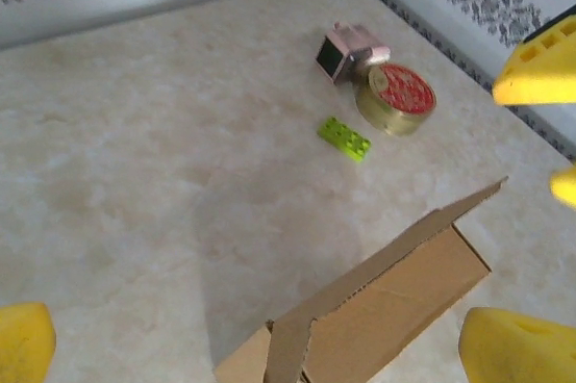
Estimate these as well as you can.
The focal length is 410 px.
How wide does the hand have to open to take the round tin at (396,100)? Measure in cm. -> 9.0 centimetres
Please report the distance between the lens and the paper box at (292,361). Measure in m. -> 0.172 metres
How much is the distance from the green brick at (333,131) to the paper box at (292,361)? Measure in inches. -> 14.4 inches
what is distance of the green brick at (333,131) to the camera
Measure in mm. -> 501 millimetres
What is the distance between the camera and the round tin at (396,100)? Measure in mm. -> 519 millimetres
